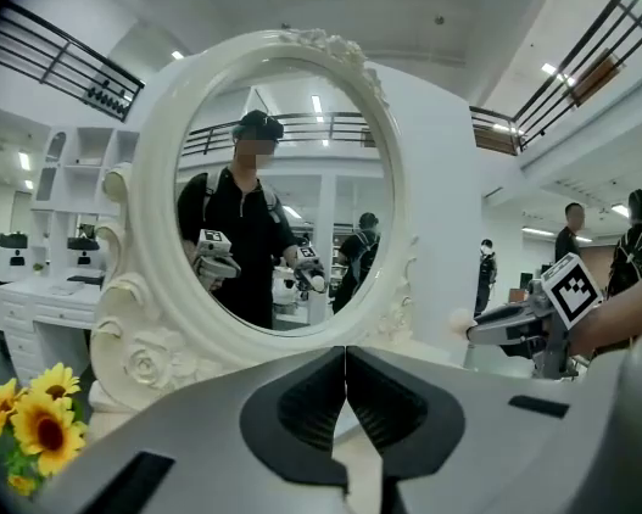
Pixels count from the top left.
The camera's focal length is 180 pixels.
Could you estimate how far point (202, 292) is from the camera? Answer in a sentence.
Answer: The distance between the camera and point (202, 292) comes out to 8.5 inches.
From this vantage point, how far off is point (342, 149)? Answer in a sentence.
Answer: The estimated depth of point (342, 149) from the camera is 113.7 inches.
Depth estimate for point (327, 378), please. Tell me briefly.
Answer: From the lens, point (327, 378) is about 3.2 inches away.
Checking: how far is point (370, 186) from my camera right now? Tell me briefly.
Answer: The camera is separated from point (370, 186) by 113.6 inches.
